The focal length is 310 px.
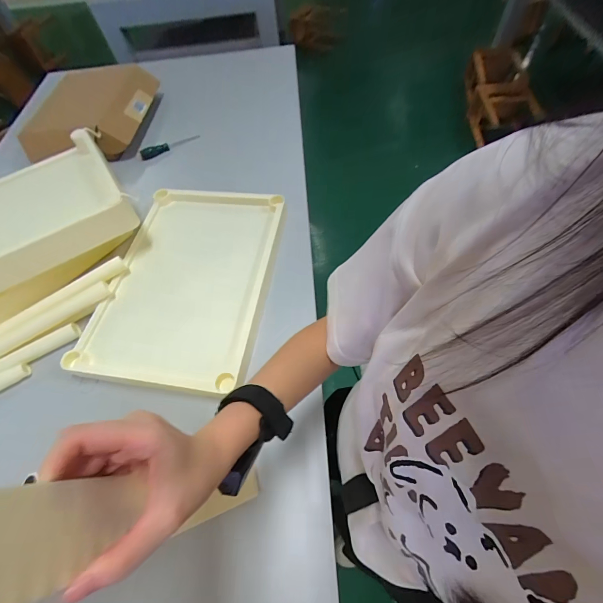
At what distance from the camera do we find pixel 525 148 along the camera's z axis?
16.0 cm

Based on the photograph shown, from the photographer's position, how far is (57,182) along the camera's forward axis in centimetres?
78.4

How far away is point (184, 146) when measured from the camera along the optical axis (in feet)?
3.147

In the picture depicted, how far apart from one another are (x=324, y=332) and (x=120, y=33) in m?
2.339

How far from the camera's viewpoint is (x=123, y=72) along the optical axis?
38.78 inches

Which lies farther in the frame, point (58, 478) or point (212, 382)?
point (212, 382)

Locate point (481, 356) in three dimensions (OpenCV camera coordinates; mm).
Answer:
(93, 28, 161)

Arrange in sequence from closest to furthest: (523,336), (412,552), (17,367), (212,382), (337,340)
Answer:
(523,336)
(412,552)
(337,340)
(212,382)
(17,367)

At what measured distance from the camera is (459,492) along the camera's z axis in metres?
0.180

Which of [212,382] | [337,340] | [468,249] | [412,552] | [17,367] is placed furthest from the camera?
[17,367]

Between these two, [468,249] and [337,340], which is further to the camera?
[337,340]

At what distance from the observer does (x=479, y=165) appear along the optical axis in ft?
0.590

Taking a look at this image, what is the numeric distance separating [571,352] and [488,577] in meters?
0.136

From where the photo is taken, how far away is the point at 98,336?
61.1 cm

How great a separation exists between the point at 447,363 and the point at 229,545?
533 mm

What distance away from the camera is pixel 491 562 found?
16.9 centimetres

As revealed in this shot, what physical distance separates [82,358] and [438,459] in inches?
24.61

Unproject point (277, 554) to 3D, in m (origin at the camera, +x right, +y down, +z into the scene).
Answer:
(-0.037, 0.390, 0.482)

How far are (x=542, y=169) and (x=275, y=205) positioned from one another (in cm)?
65.4

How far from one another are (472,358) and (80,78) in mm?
1366

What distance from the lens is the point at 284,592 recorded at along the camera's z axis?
45.5 centimetres

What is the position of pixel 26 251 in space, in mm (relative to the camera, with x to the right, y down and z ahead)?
(-506, -92, 577)

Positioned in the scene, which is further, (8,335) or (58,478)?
(8,335)
